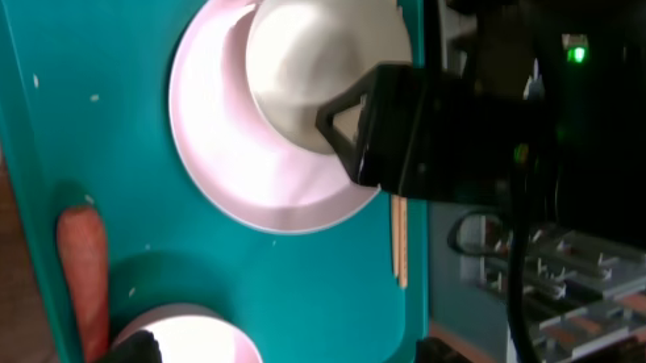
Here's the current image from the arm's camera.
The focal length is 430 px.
The point at <88, 32> is how far from the small pink plate at <217, 115>?
Options: 47 mm | 95 mm
=> 95 mm
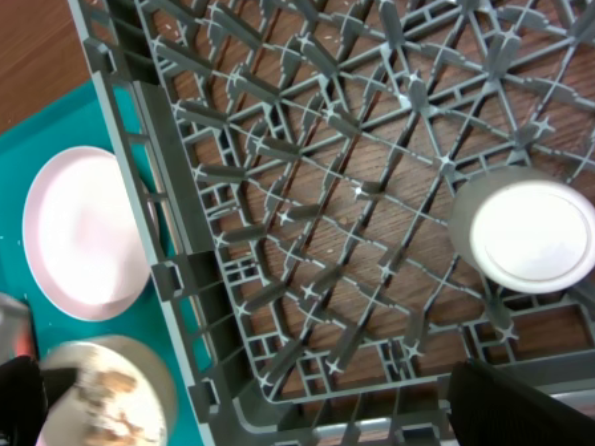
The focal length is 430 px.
The white cup at <527, 235> is how far from the point at <161, 390>?
Options: 465 mm | 91 mm | 156 mm | 270 mm
=> 270 mm
